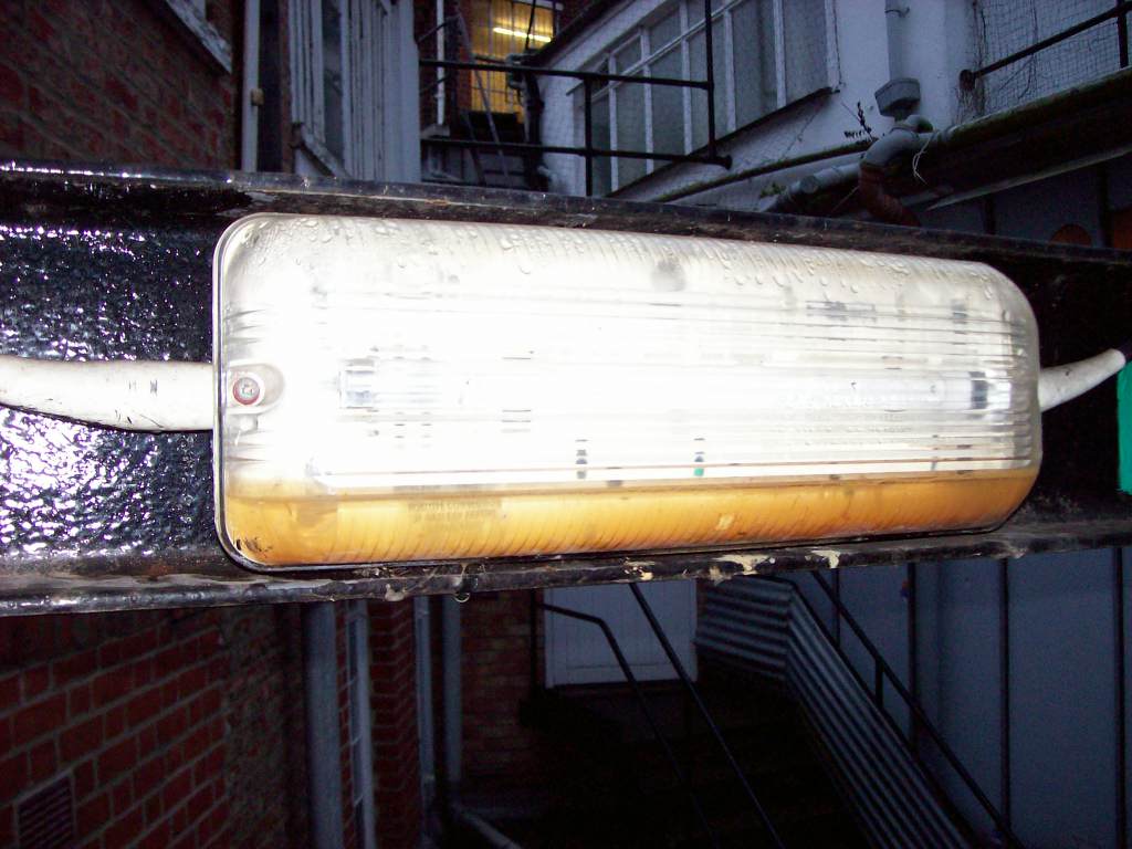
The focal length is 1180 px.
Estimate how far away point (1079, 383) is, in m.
0.604
